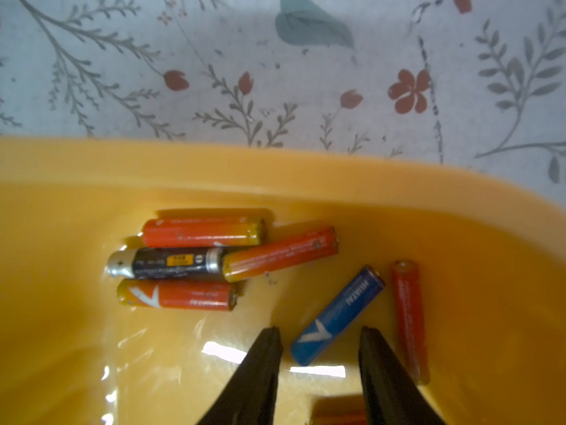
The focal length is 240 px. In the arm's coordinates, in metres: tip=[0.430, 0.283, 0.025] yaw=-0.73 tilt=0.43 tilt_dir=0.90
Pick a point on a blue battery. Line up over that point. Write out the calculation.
Blue battery: pixel (337, 316)
Spot straight below the gripper: (320, 343)
Offset right in the image: about 0.007 m
Offset up in the image: about 0.012 m
Image right, in the arm's axes = (cos(yaw), sin(yaw)) = (cos(-0.73), sin(-0.73)) = (0.745, -0.667)
Image up, in the arm's axes = (-sin(yaw), cos(yaw)) = (0.667, 0.745)
Move = offset right * image right + offset up * image up = 0.007 * (0.745, -0.667) + 0.012 * (0.667, 0.745) = (0.013, 0.004) m
Goal = tip + move = (0.430, 0.283) + (0.013, 0.004) = (0.443, 0.287) m
Length of the move = sqrt(0.013^2 + 0.004^2) = 0.014 m
Lined up before the move (within 0.02 m)? 0.014 < 0.02, so yes
